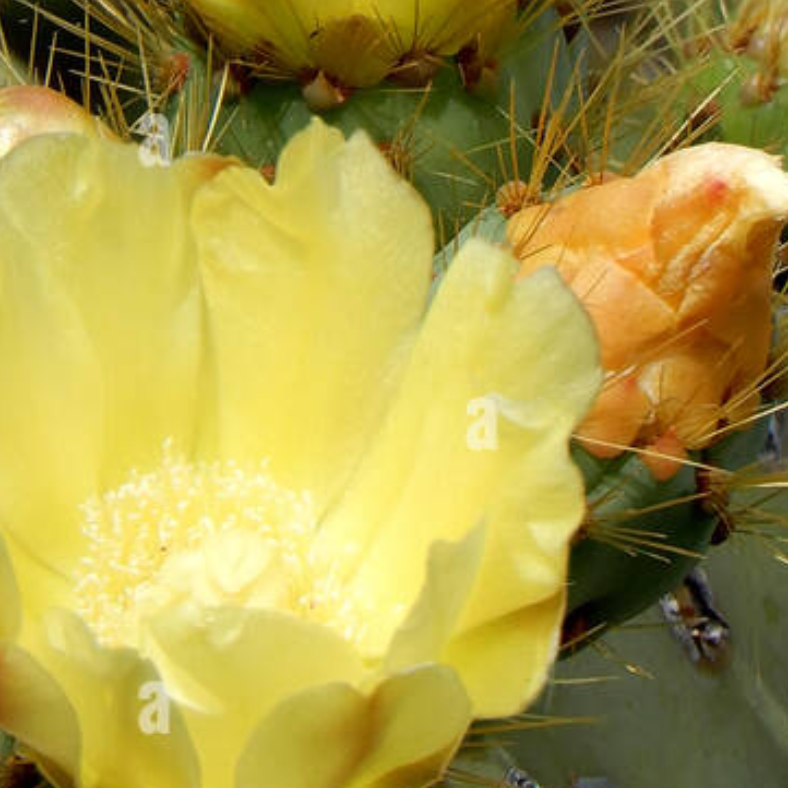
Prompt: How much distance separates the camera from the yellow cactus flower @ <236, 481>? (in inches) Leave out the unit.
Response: 16.4

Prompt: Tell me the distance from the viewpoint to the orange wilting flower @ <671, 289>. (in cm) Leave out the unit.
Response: 42.4

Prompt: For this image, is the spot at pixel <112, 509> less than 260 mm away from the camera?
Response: no

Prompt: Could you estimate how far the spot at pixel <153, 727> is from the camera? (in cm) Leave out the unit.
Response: 38.8

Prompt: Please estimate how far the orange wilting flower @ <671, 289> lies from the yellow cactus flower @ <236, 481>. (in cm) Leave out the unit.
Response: 4.6

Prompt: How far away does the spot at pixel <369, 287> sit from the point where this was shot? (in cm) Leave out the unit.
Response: 41.1

